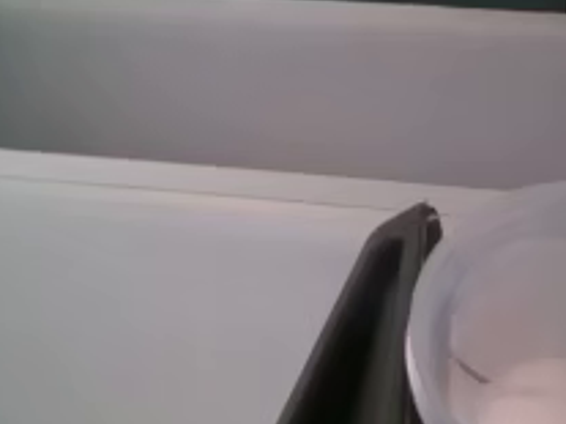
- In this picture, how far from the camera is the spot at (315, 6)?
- Estimated at 1069 mm.
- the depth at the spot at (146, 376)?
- Maybe 1060 mm.
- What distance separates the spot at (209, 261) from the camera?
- I'd estimate 938 mm.
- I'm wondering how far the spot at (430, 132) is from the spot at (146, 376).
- Roughly 439 mm in a straight line.
